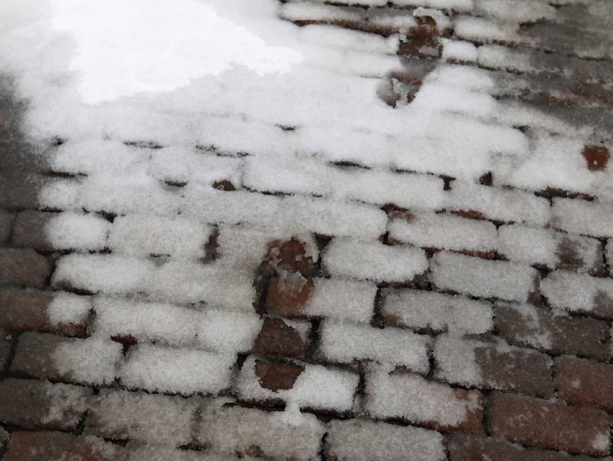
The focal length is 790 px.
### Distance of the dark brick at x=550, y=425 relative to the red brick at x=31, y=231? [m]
0.95 m.

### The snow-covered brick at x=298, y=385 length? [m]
0.19 m.

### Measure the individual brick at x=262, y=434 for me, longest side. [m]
0.20 m.

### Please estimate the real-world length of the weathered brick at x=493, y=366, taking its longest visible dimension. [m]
0.20 m.

